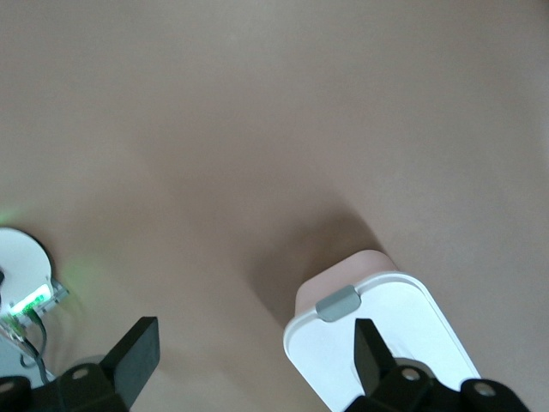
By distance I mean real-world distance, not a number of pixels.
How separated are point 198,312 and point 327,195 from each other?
13.93 inches

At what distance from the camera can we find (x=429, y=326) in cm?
50.0

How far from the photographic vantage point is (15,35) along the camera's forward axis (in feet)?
1.685

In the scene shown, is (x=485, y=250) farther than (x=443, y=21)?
Yes

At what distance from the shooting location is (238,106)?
54.3cm

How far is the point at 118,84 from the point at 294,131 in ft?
0.969

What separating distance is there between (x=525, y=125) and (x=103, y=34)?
695 millimetres

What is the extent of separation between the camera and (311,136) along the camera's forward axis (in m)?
0.557

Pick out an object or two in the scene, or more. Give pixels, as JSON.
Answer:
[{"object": "box", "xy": [378, 331]}]

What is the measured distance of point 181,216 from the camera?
609 millimetres

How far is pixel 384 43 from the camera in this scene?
0.509 m

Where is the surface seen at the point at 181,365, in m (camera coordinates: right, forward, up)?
(-0.209, 0.723, -0.340)

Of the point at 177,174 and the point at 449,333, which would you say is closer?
the point at 449,333

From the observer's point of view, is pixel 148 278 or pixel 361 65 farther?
pixel 148 278

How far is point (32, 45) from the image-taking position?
517 mm

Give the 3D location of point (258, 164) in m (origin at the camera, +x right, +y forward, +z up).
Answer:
(-0.032, 0.574, 0.078)

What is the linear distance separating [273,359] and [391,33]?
652mm

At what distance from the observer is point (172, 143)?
0.565 meters
